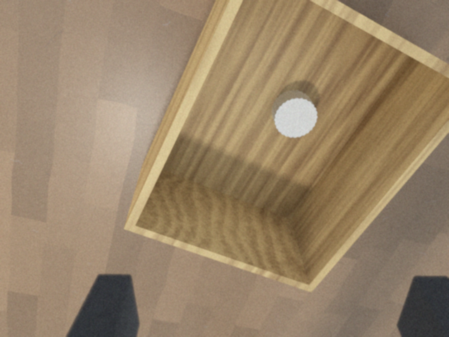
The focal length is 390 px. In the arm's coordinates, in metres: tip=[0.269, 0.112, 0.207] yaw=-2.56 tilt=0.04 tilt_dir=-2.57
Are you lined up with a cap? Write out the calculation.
Cap: pixel (294, 113)
Where the gripper would land: (229, 48)
Offset right in the picture ≈ 0.047 m
Offset up in the picture ≈ -0.044 m
Picture right, in the arm's axes = (cos(yaw), sin(yaw)) = (cos(-2.56), sin(-2.56)) = (-0.836, -0.549)
Picture up, in the arm's axes = (-sin(yaw), cos(yaw)) = (0.549, -0.836)
Move = offset right × picture right + offset up × picture up = 0.047 × (-0.836, -0.549) + (-0.044) × (0.549, -0.836) = (-0.063, 0.011) m
Target = tip + move = (0.269, 0.112) + (-0.063, 0.011) = (0.206, 0.123) m
Distance to move = √((-0.063)² + 0.011²) = 0.064 m
Lined up (within 0.02 m)? 0.064 ≥ 0.02, so no
